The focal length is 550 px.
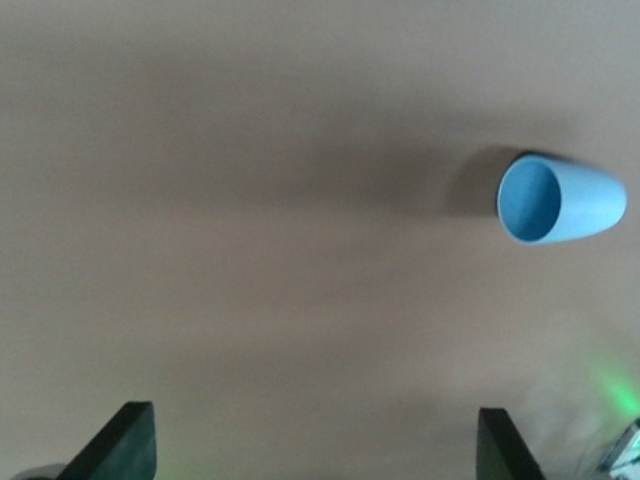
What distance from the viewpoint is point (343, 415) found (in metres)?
0.672

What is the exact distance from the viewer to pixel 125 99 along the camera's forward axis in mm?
370

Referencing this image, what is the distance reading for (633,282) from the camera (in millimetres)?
687

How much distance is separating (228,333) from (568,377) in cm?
53.1

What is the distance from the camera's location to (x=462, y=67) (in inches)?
16.79

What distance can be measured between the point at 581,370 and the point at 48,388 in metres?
0.687

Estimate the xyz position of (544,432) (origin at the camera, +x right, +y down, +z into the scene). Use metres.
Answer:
(0.364, 0.312, 0.871)

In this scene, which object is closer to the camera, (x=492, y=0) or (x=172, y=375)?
(x=492, y=0)

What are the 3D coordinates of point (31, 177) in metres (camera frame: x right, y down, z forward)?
(-0.197, -0.043, 0.385)

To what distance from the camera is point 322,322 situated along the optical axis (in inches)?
21.94

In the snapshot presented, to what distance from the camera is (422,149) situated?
1.524 ft

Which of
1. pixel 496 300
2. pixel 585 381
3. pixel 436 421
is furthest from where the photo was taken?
pixel 585 381

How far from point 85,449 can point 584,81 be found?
1.589 feet

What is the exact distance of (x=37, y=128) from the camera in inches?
14.39

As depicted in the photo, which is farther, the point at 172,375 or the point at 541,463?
the point at 541,463

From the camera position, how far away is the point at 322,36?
0.381m

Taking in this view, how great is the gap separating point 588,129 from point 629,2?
4.60 inches
